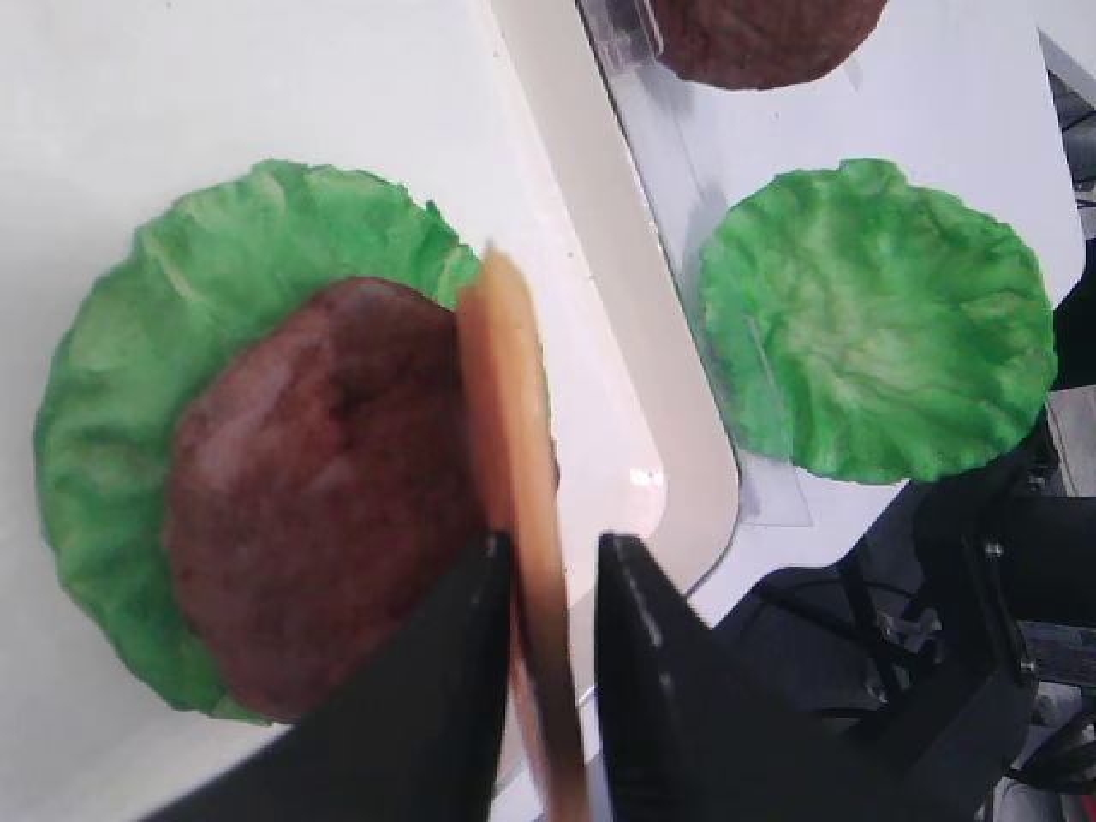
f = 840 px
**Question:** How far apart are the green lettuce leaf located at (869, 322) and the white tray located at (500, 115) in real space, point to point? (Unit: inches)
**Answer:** I get 5.5 inches.

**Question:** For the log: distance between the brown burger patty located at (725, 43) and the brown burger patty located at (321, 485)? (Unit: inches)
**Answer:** About 7.6 inches apart.

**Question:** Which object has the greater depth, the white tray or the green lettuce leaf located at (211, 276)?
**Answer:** The white tray sits farther back.

